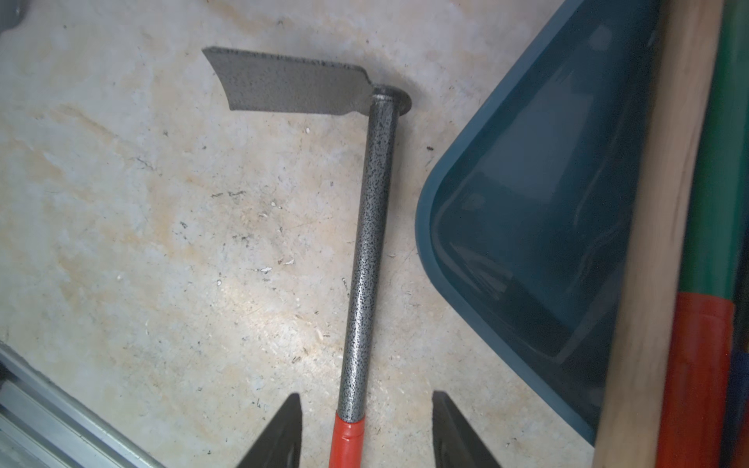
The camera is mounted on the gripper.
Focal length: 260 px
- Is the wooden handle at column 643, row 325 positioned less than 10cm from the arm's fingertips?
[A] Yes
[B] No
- B
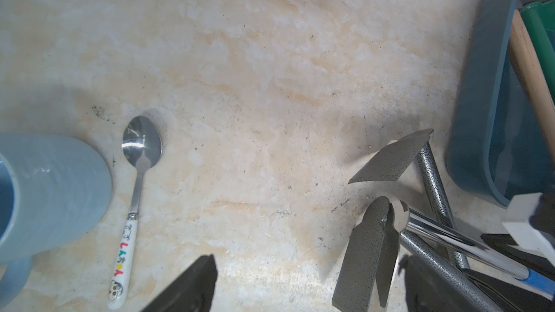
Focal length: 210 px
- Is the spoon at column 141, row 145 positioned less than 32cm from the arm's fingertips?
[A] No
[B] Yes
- B
